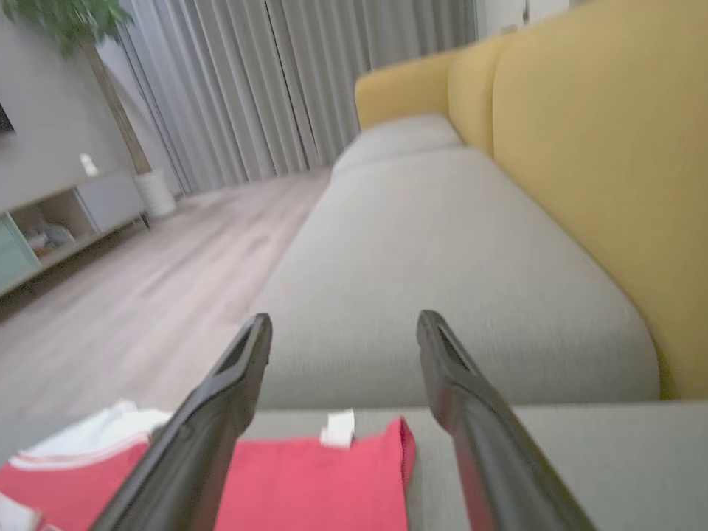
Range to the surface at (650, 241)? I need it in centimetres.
44.5 centimetres.
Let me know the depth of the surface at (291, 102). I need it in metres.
3.300 metres.
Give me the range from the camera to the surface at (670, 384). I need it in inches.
16.3 inches.
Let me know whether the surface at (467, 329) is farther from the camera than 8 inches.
Yes.
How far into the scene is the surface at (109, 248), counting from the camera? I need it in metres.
2.530 metres.
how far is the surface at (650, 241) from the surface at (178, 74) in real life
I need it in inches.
149.5 inches.
